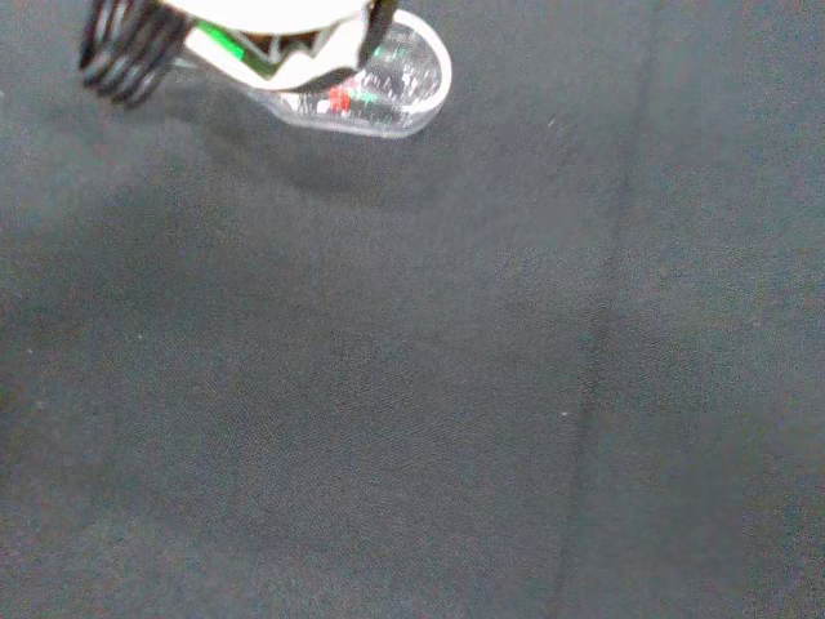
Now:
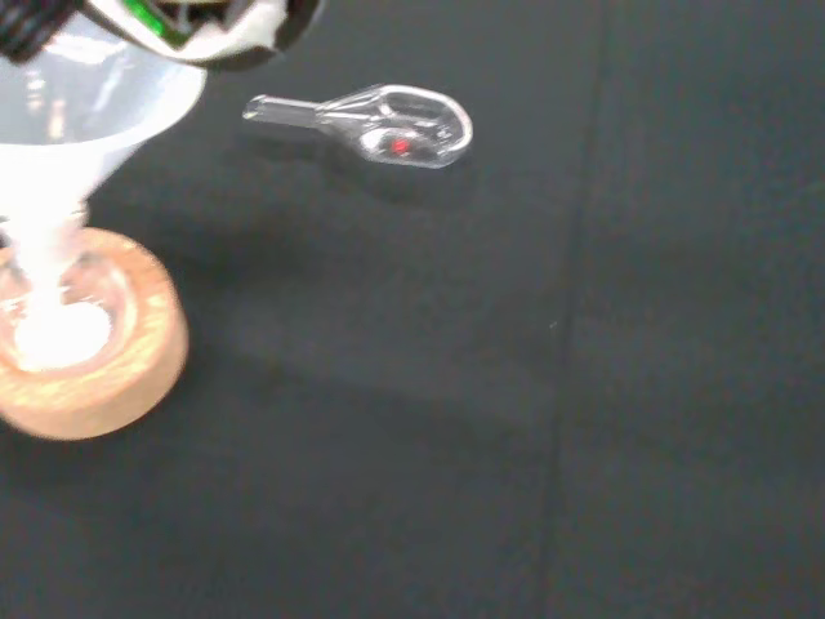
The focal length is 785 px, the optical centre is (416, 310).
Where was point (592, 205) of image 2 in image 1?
[640, 199]
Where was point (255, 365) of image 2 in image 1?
[64, 482]
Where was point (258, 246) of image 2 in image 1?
[91, 268]
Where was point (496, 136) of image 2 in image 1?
[494, 83]
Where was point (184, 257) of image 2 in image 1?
out of view
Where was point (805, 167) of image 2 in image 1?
out of view
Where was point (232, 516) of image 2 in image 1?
out of view
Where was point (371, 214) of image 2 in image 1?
[285, 213]
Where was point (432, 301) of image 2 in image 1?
[374, 363]
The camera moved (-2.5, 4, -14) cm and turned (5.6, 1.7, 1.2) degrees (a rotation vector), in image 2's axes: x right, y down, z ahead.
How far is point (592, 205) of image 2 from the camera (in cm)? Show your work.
Match in image 1: (640, 199)
Lens distortion: small
Without the rotation = (640, 199) rotated by (-5.6, -1.7, -1.2) degrees = (612, 273)
Shift in y = 273 - 205 = 68 px
Pixels from centre = 273 - 310 = -37 px
Depth = (focal length × move down - pixels from centre × move ahead) / shift = (785 × 4 - (-37) × (-14)) / 68 = (3140 - 518) / 68 = 2622 / 68 = 38.6 cm
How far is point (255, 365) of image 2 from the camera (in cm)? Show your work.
Match in image 1: (64, 482)
Lens distortion: small
Without the rotation = (64, 482) rotated by (-5.6, -1.7, -1.2) degrees = (30, 576)
Shift in x = 30 - 255 = -225 px
Pixels from centre = 30 - 416 = -386 px
Depth = (focal length × move right - pixels from centre × move ahead) / shift = (785 × (-2.5) - (-386) × (-14)) / (-225) = (-1962.5 - 5404) / (-225) = -7366.5 / (-225) = 32.7 cm
